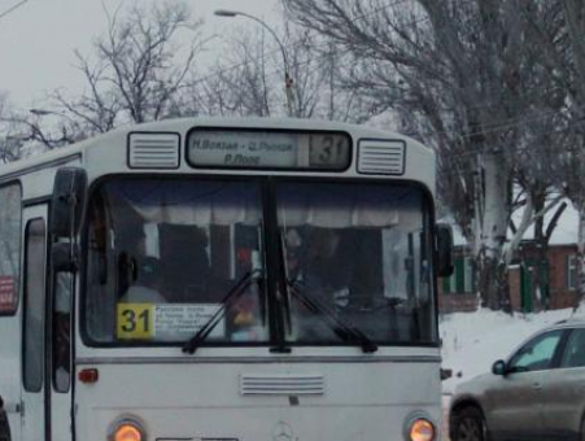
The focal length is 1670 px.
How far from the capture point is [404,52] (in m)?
48.5

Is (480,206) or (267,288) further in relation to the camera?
(480,206)

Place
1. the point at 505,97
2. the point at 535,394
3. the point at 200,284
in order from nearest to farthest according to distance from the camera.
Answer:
the point at 200,284, the point at 535,394, the point at 505,97

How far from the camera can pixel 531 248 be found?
63.7m

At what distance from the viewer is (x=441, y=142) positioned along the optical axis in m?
50.6

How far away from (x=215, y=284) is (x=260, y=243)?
0.41m

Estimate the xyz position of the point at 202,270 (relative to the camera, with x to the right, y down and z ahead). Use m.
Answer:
(-0.57, 0.32, 10.66)

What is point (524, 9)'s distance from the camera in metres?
45.0

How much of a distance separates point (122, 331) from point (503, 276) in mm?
41527

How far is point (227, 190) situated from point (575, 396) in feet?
24.7

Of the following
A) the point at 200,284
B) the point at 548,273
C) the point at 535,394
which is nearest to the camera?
the point at 200,284

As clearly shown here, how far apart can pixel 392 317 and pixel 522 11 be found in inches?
1371

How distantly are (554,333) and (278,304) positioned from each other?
7.92 meters

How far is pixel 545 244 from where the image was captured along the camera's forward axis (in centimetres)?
5931

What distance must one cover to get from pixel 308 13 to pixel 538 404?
33111 millimetres

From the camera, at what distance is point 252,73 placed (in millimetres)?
54998

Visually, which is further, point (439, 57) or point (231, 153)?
point (439, 57)

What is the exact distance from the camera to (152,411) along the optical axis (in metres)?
10.4

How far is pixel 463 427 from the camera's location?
62.8 feet

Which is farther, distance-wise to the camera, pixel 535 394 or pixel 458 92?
pixel 458 92

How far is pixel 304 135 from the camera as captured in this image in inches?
440

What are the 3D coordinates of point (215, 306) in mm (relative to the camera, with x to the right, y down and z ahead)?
(-489, 551, 10655)

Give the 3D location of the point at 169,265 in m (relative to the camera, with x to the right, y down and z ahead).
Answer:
(-0.78, 0.28, 10.59)
